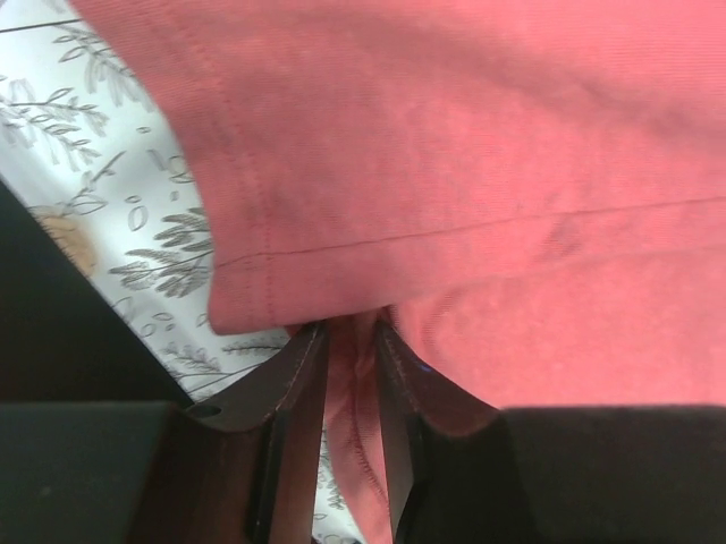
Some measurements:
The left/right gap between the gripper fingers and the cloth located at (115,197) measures 7.6cm left.
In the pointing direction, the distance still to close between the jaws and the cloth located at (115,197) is 2.8cm.
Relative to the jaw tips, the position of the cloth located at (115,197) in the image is higher.
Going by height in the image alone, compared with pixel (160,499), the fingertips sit higher.
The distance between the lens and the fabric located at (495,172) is 12.8cm.
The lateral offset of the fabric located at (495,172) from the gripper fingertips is 4.2cm right.
